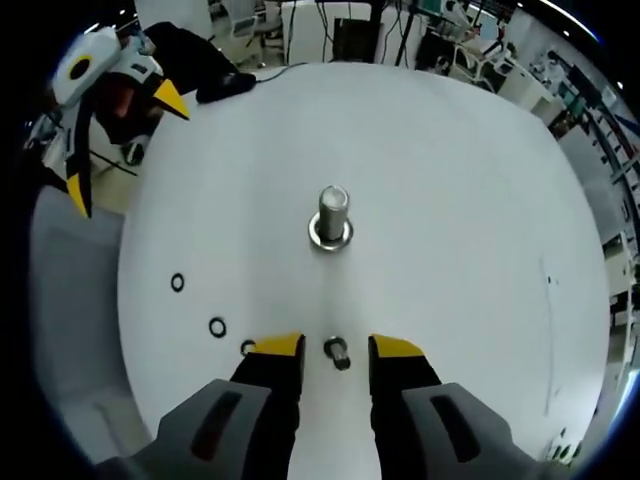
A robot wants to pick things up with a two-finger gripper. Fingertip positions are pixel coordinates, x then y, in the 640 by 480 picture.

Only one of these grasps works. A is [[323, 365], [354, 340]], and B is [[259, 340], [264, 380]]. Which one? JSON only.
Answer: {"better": "A", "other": "misses"}

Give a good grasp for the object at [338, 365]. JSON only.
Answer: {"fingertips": [[336, 332], [340, 373]]}

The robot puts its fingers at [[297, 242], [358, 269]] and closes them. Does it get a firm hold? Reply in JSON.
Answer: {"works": false, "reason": "misses"}

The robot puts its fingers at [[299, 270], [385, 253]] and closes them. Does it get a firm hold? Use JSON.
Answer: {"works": false, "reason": "misses"}

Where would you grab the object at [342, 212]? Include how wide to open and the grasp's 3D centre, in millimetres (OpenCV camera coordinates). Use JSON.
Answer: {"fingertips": [[293, 220], [369, 223]], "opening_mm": 56, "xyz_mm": [3, -17, 154]}

